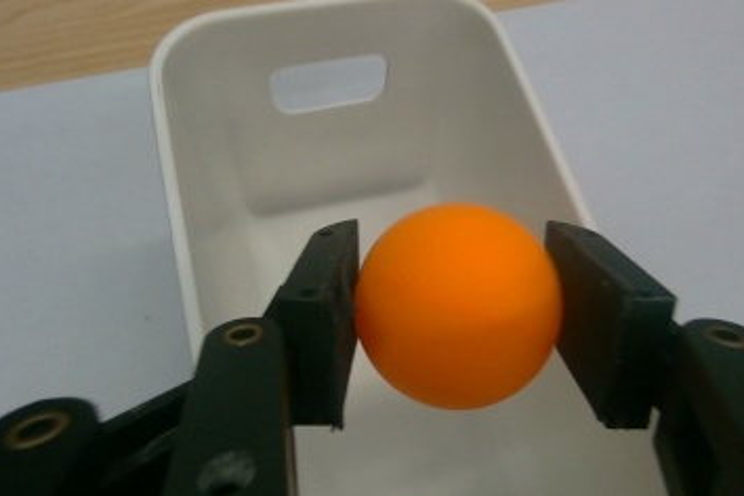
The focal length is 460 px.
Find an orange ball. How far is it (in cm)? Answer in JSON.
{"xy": [459, 305], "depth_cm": 8.2}
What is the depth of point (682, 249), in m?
0.23
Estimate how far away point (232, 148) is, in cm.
16.7
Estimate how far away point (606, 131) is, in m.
0.25
